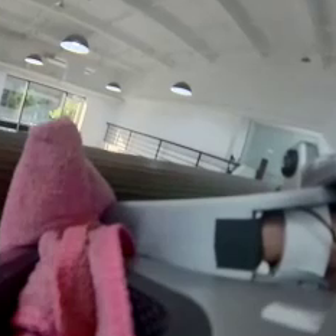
**Question:** What's the distance from my viewpoint to point <3, 58>?
(A) 2.14 meters
(B) 3.16 meters
(C) 6.87 meters
(D) 4.66 meters
**Answer:** D

**Question:** Please compare point <93, 19> and point <175, 101> and say which is nearer to the camera.
(A) point <93, 19>
(B) point <175, 101>
**Answer:** A

**Question:** What's the depth to point <153, 20>?
(A) 11.47 meters
(B) 4.12 meters
(C) 8.15 meters
(D) 5.80 meters
**Answer:** B

**Question:** Which is at a greater distance from the camera, point <17, 28> or point <149, 114>?
(A) point <149, 114>
(B) point <17, 28>
**Answer:** A

**Question:** point <113, 20> further than 2 meters from cam
(A) Yes
(B) No
**Answer:** A

